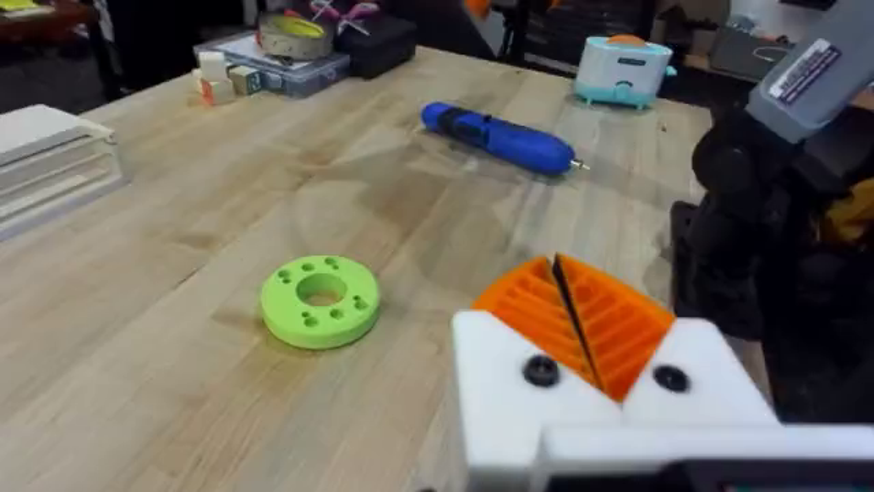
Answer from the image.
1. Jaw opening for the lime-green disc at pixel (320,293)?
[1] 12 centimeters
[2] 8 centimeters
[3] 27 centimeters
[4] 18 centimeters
2
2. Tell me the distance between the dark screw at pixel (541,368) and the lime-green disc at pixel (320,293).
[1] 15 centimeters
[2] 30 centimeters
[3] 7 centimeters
2
